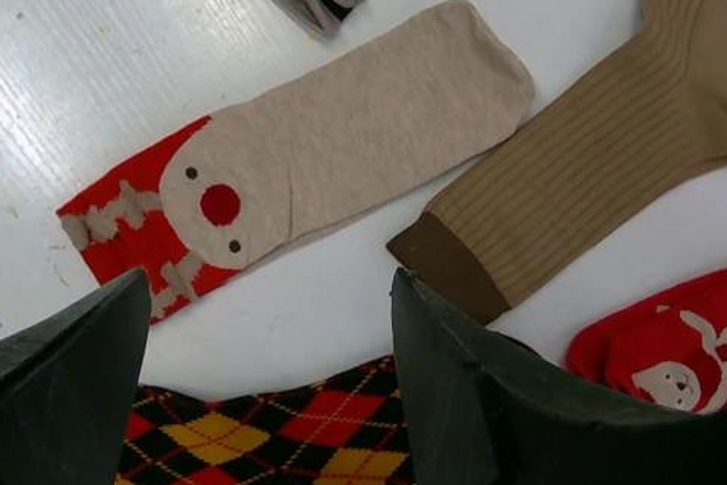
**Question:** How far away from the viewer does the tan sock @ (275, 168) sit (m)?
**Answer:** Roughly 0.313 m.

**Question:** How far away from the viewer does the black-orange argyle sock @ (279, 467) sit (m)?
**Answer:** Roughly 0.330 m.

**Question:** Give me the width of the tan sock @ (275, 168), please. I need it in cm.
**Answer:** Around 7.7 cm, I'd say.

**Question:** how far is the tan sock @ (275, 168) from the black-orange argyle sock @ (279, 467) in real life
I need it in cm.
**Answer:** My estimate is 16.4 cm.

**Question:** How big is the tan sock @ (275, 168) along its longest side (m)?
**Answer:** Around 0.243 m, longest side.

